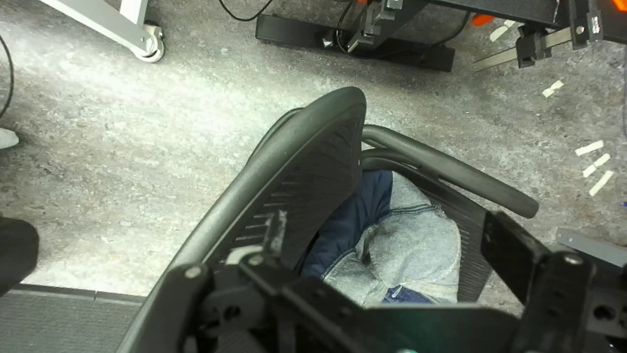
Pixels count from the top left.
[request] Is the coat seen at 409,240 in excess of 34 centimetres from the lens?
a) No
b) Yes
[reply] b
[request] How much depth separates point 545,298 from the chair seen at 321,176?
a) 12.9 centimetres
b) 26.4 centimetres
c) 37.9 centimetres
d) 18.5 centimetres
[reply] b
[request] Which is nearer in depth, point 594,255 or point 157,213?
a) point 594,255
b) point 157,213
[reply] a
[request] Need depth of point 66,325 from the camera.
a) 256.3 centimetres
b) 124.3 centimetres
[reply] b
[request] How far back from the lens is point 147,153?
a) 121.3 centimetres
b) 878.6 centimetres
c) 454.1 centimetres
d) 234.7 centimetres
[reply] a
